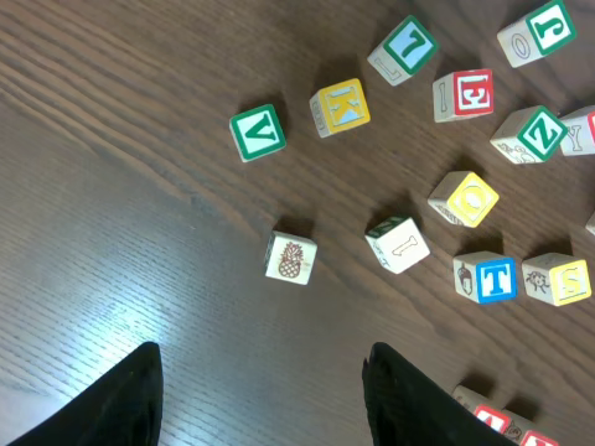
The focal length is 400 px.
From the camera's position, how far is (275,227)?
306 millimetres

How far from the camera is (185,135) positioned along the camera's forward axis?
28.8cm

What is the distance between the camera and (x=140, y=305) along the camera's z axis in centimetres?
29.4

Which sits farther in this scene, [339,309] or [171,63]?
[339,309]

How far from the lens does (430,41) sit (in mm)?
281

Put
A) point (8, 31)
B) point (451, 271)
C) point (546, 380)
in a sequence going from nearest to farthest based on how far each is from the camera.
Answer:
1. point (8, 31)
2. point (451, 271)
3. point (546, 380)

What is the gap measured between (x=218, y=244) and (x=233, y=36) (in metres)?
0.152

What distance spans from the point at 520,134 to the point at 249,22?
8.23 inches

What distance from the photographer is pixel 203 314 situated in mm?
303

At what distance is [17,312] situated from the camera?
279 mm

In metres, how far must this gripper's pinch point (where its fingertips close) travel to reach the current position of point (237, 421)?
0.258

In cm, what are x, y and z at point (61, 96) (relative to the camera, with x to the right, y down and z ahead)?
(-16.8, -9.0, 27.0)

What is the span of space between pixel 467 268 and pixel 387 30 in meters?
0.188

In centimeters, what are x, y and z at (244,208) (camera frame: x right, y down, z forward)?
(-4.0, -1.1, 30.1)

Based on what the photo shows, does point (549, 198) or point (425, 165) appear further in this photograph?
point (549, 198)

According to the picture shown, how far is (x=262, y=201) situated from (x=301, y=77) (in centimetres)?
9.6

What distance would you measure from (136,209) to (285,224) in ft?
0.365

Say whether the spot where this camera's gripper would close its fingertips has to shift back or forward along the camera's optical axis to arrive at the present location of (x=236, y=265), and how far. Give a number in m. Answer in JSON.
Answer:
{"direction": "forward", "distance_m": 0.209}

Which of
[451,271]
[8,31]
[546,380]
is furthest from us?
[546,380]

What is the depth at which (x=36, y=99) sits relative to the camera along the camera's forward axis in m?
0.268

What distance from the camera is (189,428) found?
311 millimetres

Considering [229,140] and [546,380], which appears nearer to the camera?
[229,140]

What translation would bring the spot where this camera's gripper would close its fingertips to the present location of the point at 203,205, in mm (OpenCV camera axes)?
(-60, -47, 201)

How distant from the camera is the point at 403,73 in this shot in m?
0.286

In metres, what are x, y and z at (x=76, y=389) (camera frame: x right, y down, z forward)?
(-0.170, 0.128, 0.292)

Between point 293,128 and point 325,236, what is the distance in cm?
8.5

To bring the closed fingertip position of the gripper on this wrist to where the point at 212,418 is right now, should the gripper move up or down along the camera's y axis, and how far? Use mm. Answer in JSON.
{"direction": "down", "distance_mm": 121}
